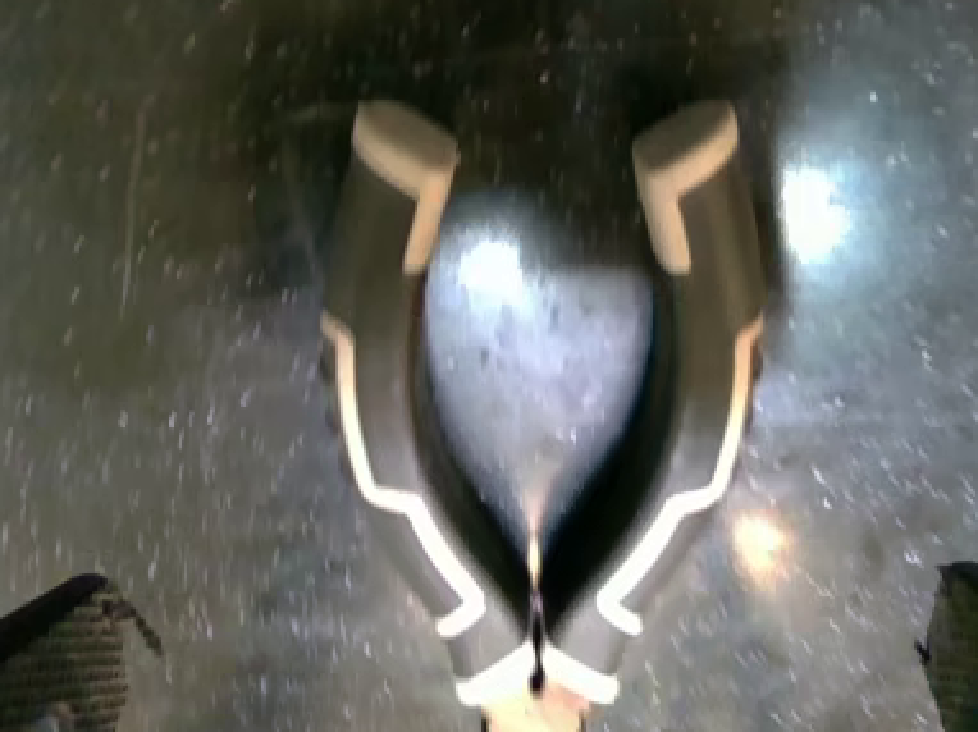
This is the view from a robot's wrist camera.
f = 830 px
[request] How far is the black handle located at x=689, y=175 from the end effector fingertips, in m? Answer in a sentence.
[reply] From the end effector fingertips to the black handle located at x=689, y=175 it is 0.061 metres.
